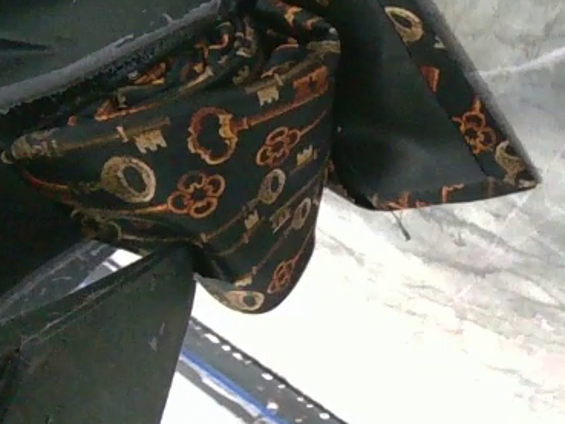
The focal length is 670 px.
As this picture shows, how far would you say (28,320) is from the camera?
10.9 centimetres

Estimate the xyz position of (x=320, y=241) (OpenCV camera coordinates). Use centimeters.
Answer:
(1.4, 1.0, 22.9)

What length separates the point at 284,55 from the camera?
0.475 feet

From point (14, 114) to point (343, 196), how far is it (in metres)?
0.087

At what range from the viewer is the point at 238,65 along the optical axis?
144mm

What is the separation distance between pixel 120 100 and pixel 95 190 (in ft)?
0.073

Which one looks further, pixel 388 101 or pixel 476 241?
pixel 476 241

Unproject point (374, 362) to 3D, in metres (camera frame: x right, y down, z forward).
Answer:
(0.037, 0.060, 0.269)

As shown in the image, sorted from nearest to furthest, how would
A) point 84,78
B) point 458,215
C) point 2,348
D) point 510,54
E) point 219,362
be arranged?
1. point 2,348
2. point 510,54
3. point 84,78
4. point 458,215
5. point 219,362

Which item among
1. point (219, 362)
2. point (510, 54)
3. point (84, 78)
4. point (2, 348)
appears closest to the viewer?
point (2, 348)

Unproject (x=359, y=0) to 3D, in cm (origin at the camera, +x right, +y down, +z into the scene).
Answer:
(1.5, -4.3, 13.2)

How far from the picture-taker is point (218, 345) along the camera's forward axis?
0.414 m

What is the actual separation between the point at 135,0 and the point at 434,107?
6.9 centimetres

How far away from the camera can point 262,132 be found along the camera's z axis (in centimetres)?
13.6

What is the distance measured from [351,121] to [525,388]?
0.346 feet

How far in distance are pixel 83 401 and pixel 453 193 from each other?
0.291 ft

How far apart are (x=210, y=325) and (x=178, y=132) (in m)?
0.280

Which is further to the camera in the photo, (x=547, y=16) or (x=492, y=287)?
(x=492, y=287)

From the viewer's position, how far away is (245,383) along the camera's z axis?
0.426m

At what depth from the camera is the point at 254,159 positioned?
139 millimetres

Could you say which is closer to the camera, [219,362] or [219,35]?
[219,35]

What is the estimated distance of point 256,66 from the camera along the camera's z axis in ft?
0.488

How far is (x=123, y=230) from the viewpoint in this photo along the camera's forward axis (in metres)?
0.142
